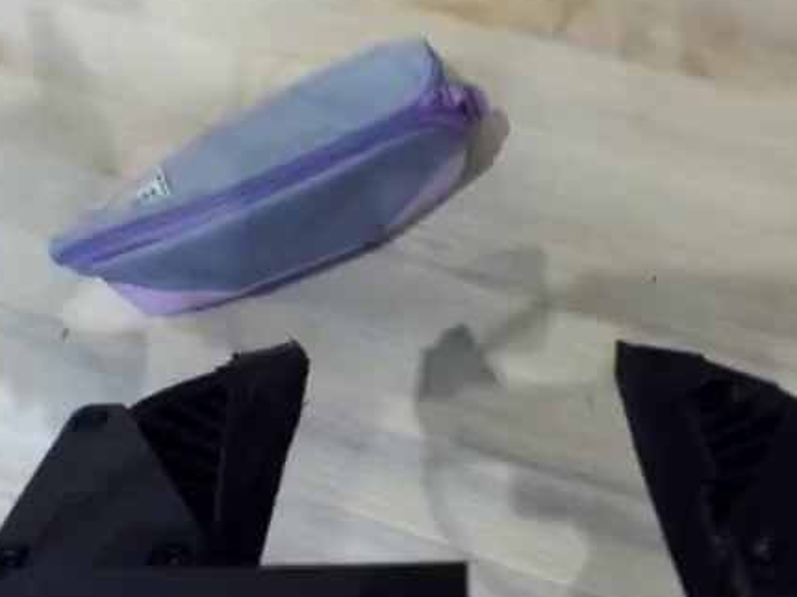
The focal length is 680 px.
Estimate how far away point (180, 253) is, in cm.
31.3
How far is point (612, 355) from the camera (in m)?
0.369
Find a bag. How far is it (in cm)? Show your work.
Location: (314, 175)
Edge pixels: (111, 284), (476, 89)
Apparent size = sqrt((476 - 111)^2 + (284 - 89)^2) = 414 px
Physical size ≈ 19.7 cm
Depth = focal length * physical size / apparent size = 680 * 19.7 / 414 = 32.4 cm
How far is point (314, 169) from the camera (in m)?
0.295
